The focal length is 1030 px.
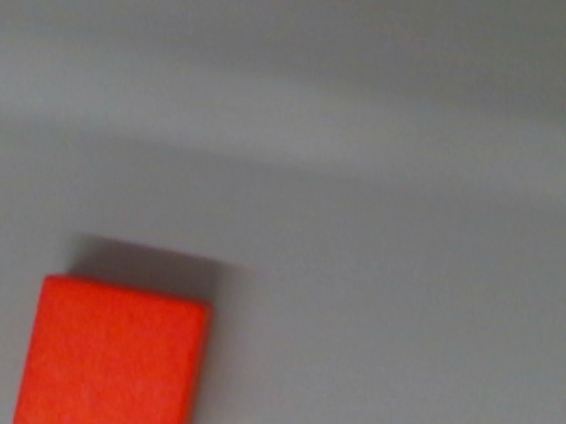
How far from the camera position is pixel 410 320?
0.964ft

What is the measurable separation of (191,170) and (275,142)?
0.084 feet

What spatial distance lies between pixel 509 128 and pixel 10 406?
0.534 ft

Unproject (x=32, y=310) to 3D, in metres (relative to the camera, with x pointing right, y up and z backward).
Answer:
(-0.072, -0.028, -0.298)

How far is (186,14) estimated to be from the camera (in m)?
0.29

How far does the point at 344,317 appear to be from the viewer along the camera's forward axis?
294 mm

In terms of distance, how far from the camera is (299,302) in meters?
0.29

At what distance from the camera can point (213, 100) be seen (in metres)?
0.29

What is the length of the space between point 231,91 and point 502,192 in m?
0.08

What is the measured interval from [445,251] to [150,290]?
0.09 meters

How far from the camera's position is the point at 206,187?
11.64 inches

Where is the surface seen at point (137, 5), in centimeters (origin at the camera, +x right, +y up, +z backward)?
(-4.1, 5.9, -29.4)

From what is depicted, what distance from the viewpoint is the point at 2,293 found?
298mm

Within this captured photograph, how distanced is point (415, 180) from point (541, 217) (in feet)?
0.12

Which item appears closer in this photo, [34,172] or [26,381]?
[26,381]

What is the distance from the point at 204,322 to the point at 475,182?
0.09 meters

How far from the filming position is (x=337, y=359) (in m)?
0.29

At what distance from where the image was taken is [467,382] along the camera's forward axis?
293 mm

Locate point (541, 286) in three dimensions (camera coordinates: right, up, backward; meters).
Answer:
(0.074, -0.021, -0.292)
